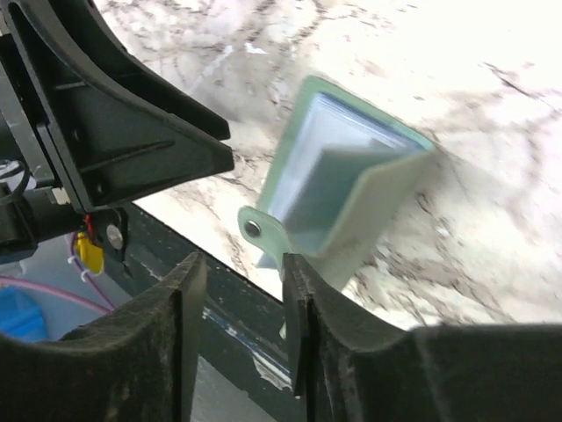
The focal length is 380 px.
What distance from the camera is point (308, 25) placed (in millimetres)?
222

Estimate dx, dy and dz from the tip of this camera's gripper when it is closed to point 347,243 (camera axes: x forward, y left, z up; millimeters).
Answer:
(48, -48, 3)

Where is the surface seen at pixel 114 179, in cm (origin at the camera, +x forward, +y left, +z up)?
(20.1, 9.0, 1.7)

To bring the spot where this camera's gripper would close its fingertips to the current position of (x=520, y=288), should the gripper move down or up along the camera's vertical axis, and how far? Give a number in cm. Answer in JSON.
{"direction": "down", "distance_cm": 2.0}

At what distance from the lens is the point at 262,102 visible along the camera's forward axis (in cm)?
25.7

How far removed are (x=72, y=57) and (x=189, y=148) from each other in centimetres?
6.8

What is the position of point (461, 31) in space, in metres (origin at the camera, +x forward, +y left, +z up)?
(0.179, -0.083, 0.083)

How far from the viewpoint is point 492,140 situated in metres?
0.185

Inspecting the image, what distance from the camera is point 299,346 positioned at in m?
0.097

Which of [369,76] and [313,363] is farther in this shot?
[369,76]

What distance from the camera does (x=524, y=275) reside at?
0.637 ft

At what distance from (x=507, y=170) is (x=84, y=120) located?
207 millimetres

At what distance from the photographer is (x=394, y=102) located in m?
0.207

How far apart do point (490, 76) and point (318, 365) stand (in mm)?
166

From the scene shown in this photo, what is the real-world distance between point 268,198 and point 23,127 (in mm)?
157

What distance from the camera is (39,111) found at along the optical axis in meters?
0.175

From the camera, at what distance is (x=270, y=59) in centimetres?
24.4

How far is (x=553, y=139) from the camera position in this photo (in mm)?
171

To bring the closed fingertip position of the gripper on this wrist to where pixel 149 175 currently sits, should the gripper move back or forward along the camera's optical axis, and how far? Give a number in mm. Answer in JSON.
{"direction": "forward", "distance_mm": 56}

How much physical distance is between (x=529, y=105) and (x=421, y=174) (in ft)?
0.186

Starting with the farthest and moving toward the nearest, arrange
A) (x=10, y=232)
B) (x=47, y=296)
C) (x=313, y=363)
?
(x=47, y=296) > (x=10, y=232) > (x=313, y=363)

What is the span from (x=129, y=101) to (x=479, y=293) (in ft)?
0.682

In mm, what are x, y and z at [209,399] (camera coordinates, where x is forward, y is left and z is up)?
(412, 79, -207)

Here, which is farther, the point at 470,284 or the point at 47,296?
the point at 47,296

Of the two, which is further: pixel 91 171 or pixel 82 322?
pixel 82 322

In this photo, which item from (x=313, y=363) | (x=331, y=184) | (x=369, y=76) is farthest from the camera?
(x=331, y=184)

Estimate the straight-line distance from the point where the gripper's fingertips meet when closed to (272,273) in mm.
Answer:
155
